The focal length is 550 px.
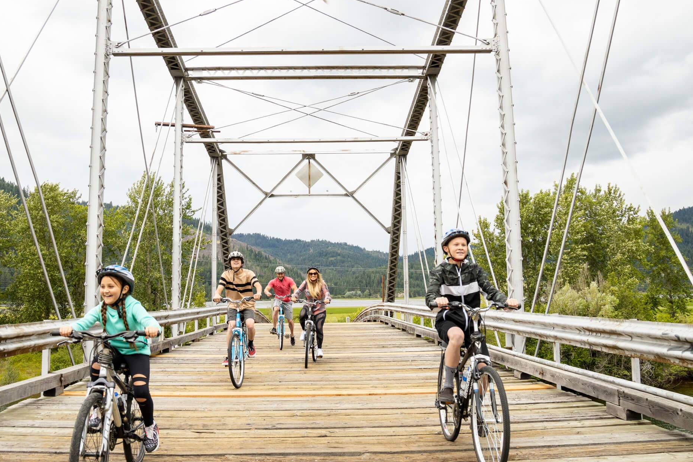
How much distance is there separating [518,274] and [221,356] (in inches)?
215

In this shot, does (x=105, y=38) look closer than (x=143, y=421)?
No

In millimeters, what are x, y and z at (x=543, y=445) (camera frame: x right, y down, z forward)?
(1473, 1605, 4255)

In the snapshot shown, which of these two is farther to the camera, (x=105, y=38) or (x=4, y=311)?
(x=4, y=311)

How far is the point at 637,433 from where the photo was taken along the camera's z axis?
14.7 ft

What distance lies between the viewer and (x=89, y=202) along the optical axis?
831cm

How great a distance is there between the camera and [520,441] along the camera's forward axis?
4.40 m

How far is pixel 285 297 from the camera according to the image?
10361 millimetres

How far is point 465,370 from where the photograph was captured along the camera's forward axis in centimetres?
419

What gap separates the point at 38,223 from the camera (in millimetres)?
41851

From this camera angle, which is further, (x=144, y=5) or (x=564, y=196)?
(x=564, y=196)

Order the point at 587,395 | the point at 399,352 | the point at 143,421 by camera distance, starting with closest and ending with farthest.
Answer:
the point at 143,421 → the point at 587,395 → the point at 399,352

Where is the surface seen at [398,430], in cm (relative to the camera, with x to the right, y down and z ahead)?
(44, 171, 483)

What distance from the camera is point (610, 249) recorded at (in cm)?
4703

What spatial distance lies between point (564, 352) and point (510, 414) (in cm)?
2941

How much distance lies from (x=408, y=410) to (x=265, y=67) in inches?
390

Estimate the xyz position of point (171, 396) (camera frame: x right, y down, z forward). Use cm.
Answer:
(-203, 191, 636)

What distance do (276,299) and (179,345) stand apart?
2587mm

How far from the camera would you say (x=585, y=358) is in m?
30.7

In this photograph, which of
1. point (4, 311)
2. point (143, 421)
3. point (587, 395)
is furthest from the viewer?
point (4, 311)

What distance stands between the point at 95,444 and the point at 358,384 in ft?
14.7

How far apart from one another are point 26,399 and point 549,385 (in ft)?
19.7

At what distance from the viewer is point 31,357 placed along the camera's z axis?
3634 cm
